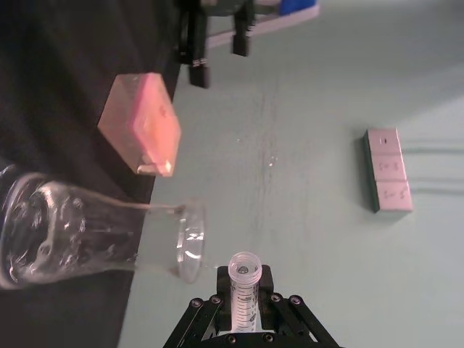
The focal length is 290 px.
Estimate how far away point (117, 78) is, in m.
0.338
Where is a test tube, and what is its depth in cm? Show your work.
Pixel: (245, 268)
Endpoints: (231, 291), (257, 291)
Apparent size = 257 - 231 = 26 px
True size: about 1.3 cm
Depth = focal length * true size / apparent size = 290 * 1.3 / 26 = 14.5 cm
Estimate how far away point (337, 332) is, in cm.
64.0
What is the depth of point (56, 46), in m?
0.249
